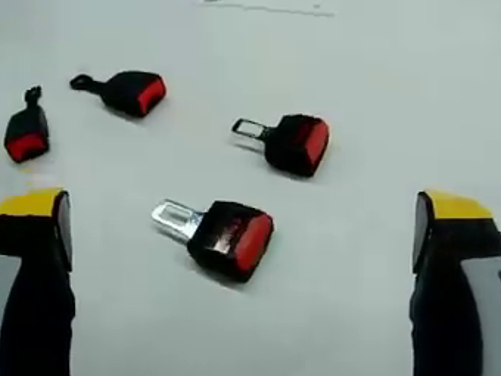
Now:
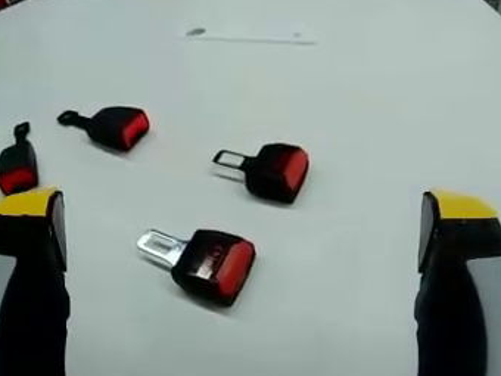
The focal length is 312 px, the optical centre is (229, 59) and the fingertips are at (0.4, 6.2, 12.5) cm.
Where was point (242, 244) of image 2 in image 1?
[261, 217]
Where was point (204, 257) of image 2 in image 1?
[222, 230]
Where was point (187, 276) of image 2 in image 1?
[204, 250]
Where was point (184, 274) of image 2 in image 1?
[201, 248]
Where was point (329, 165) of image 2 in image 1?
[349, 139]
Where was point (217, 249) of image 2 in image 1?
[235, 223]
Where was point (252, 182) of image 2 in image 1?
[272, 153]
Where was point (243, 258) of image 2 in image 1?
[262, 233]
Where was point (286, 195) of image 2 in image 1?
[306, 168]
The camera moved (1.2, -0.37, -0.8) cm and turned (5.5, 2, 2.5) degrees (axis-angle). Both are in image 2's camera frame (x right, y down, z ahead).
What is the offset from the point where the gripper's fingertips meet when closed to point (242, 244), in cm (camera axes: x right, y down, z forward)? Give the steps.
In image 1: (261, 217)
Lens distortion: too large to triangulate
Depth by eye ≈ 18.9 cm
Right of the camera ≈ 0.9 cm
Down from the camera ≈ 12.8 cm
Offset = (right, down, depth) − fingertips = (0.9, 12.8, 18.9) − (0.4, 6.2, 12.5) = (0.5, 6.6, 6.4) cm
Would the fingertips close on that exact spot? no
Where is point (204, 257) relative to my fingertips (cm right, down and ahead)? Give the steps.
In image 1: (222, 230)
Lens distortion: too large to triangulate
Depth by eye ≈ 17.9 cm
Right of the camera ≈ -1.7 cm
Down from the camera ≈ 13.3 cm
Offset = (right, down, depth) − fingertips = (-1.7, 13.3, 17.9) − (0.4, 6.2, 12.5) = (-2.1, 7.1, 5.4) cm
Would the fingertips close on that exact spot? no
